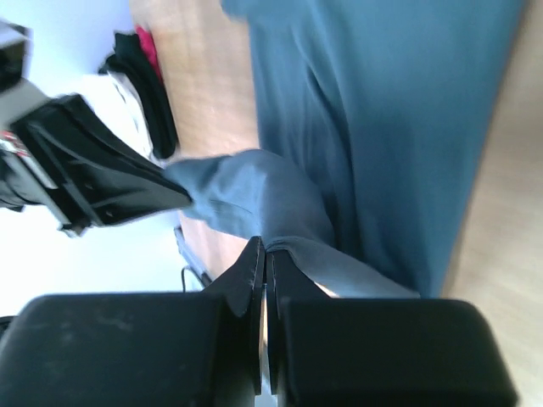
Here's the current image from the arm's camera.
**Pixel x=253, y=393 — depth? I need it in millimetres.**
81

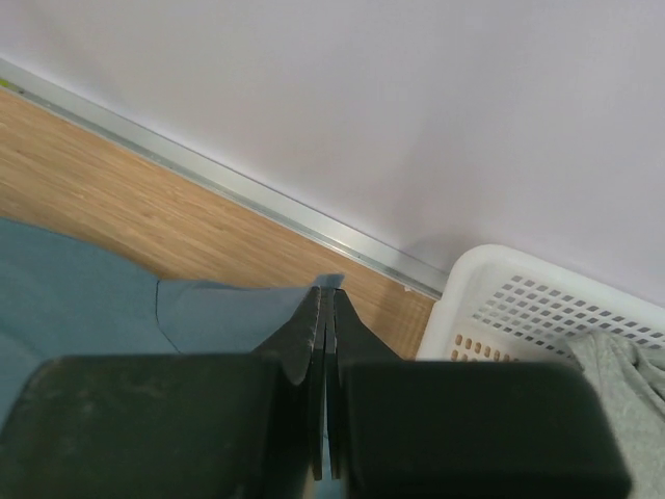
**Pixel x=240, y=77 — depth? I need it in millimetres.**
306

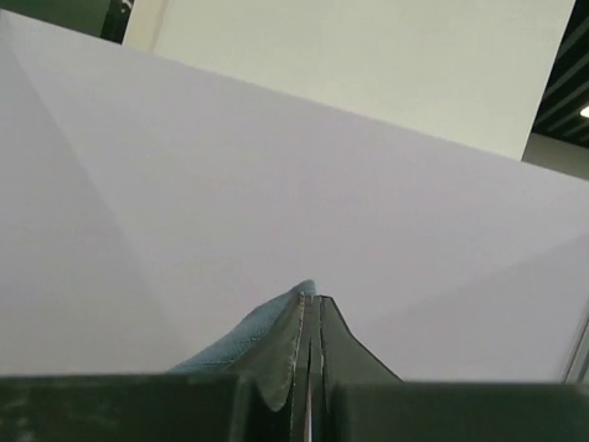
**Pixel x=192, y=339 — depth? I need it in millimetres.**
890

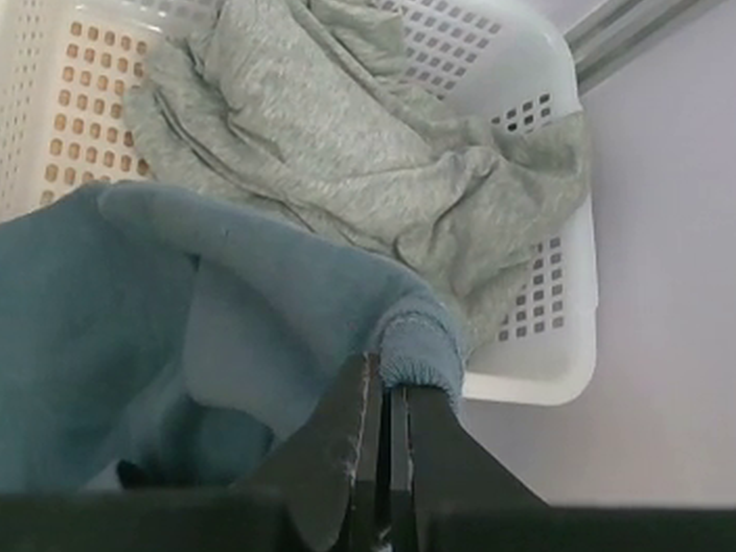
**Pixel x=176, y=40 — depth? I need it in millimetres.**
477

